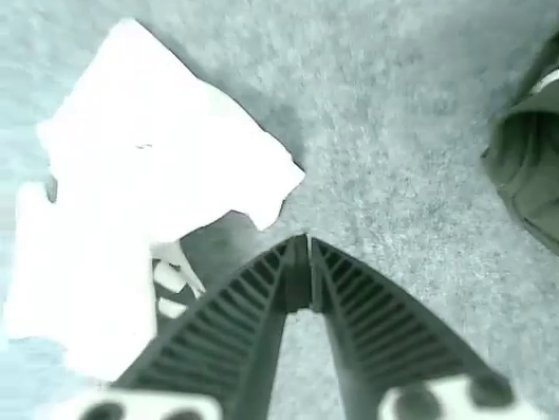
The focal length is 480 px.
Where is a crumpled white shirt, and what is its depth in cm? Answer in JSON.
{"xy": [149, 167], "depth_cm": 23.1}
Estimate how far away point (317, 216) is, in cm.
26.2
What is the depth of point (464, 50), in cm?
24.2
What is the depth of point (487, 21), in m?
0.240
